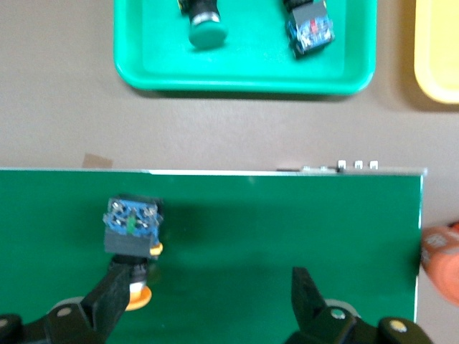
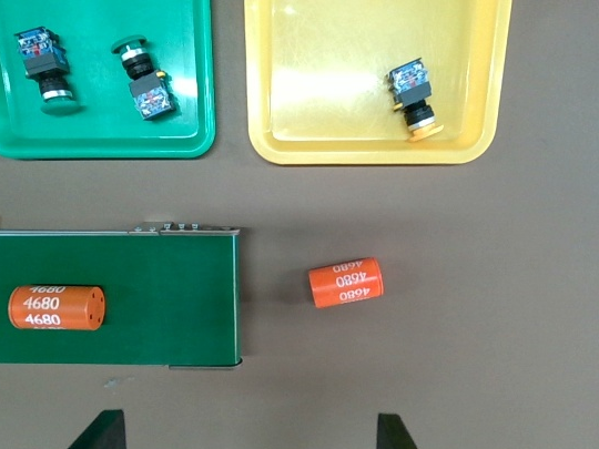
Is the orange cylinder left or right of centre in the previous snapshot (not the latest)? Right
